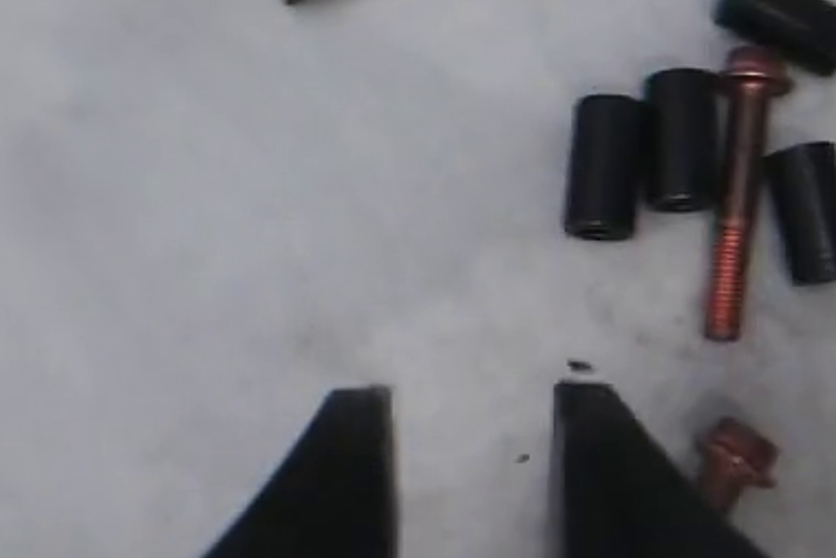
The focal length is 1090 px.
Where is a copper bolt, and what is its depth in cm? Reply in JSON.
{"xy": [740, 459], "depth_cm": 24.9}
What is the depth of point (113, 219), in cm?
25.5
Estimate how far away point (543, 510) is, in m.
0.251
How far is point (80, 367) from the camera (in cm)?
24.5
